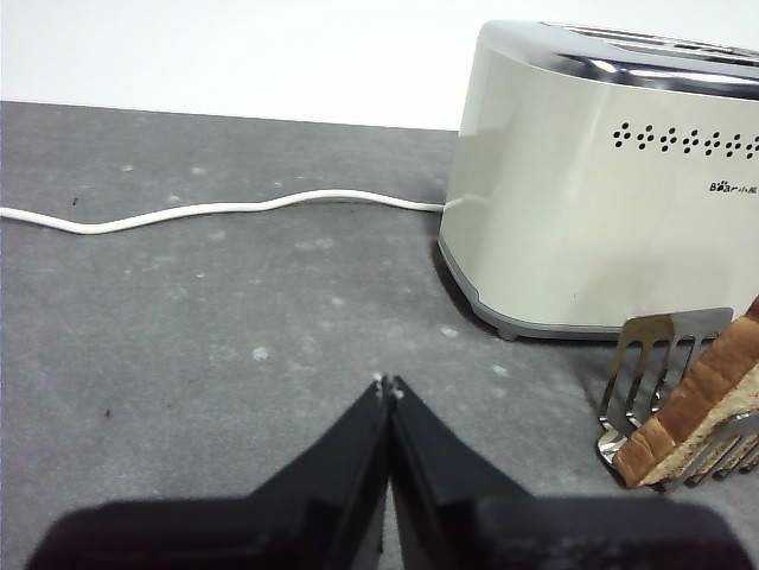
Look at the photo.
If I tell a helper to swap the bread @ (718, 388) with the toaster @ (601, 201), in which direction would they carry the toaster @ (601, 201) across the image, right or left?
Right

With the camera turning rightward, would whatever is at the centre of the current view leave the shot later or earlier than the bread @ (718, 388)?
Earlier

